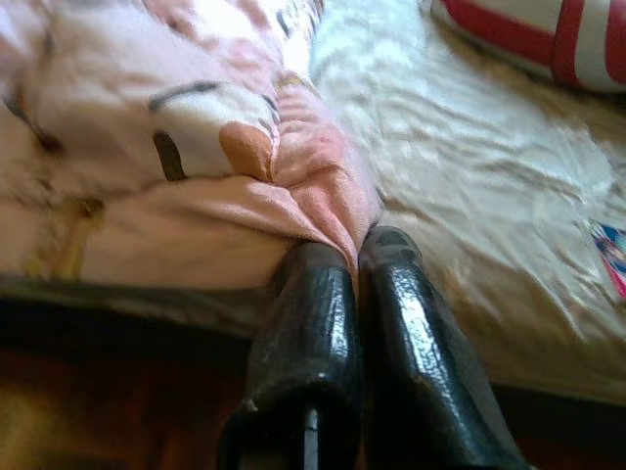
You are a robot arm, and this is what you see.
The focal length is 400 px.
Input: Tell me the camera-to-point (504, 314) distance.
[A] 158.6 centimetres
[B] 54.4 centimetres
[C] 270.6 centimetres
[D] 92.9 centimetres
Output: B
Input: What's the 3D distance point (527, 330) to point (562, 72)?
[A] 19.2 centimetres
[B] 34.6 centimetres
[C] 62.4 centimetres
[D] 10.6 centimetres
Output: C
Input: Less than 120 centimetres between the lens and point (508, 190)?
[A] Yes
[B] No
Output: A
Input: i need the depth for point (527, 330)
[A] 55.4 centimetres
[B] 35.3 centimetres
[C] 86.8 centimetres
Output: A
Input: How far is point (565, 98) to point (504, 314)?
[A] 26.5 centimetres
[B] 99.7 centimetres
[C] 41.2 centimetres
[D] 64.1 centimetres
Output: D
